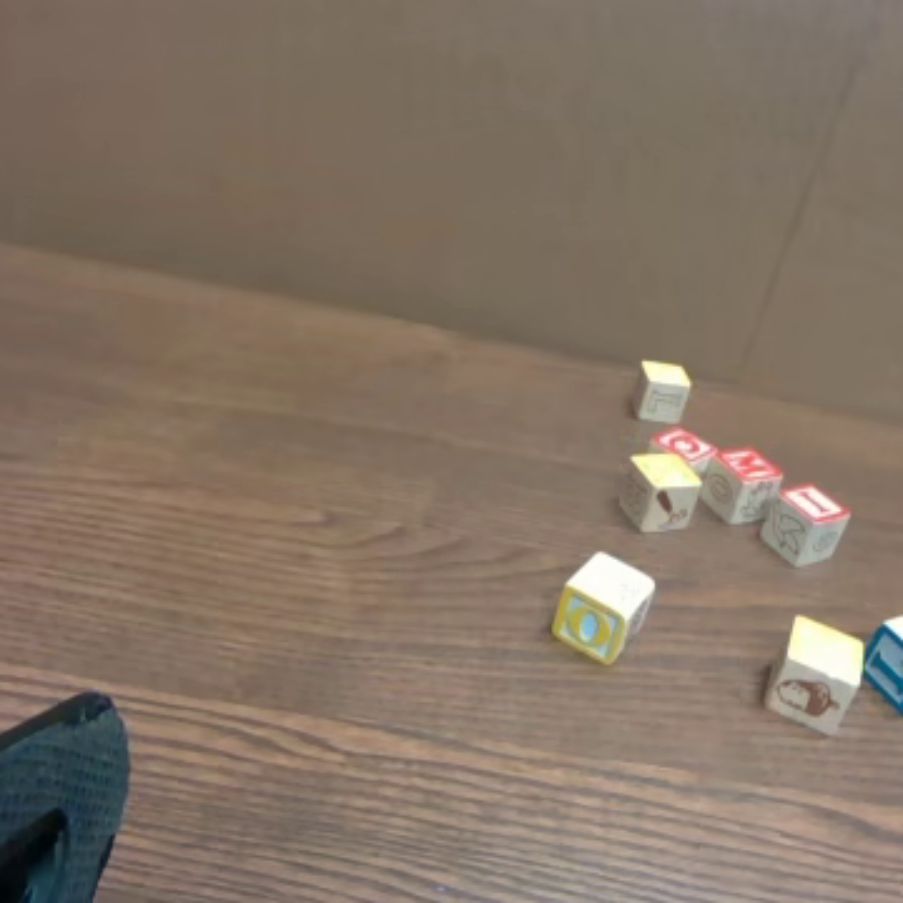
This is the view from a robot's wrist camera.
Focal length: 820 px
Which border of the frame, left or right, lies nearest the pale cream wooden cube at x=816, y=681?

right

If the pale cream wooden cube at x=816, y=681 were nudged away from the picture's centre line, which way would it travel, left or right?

right

